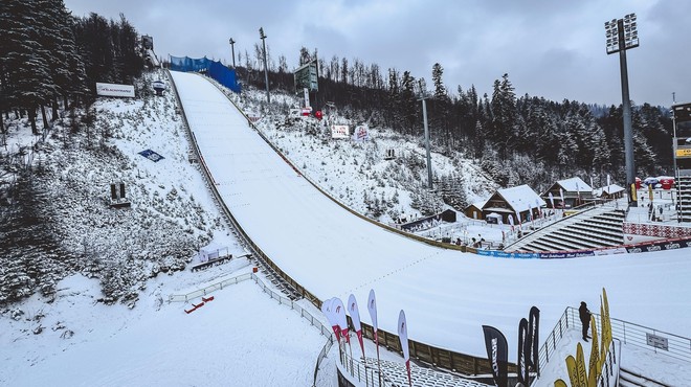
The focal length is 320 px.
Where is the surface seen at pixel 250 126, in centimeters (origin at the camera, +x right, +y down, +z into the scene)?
(-1305, -930, 4397)

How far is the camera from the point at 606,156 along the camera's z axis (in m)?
64.4

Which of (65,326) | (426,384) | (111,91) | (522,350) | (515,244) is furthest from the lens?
(111,91)

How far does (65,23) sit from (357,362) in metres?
41.4

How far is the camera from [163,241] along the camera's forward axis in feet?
66.1

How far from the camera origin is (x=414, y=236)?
2325cm

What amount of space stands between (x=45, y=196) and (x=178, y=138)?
17101 millimetres

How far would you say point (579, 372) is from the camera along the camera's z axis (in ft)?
18.5

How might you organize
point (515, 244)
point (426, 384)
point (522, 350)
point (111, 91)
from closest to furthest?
point (522, 350) → point (426, 384) → point (515, 244) → point (111, 91)

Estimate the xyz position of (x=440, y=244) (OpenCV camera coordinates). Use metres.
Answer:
(6.47, 3.46, 21.78)

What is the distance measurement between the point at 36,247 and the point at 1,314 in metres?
3.61

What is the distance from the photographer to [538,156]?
227 ft

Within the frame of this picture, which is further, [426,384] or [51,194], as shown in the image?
[51,194]

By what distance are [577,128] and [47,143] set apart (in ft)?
278

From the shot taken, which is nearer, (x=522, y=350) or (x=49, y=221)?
(x=522, y=350)

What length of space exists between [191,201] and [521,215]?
3361 cm

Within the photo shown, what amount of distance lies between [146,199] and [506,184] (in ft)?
169

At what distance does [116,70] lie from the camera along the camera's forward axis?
138ft

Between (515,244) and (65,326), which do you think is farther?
(515,244)

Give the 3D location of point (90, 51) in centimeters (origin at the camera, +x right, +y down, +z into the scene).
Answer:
(-3045, -1694, 3812)

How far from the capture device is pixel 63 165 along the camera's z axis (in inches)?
859

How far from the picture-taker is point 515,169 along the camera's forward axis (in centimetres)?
6306

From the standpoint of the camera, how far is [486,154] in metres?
57.7
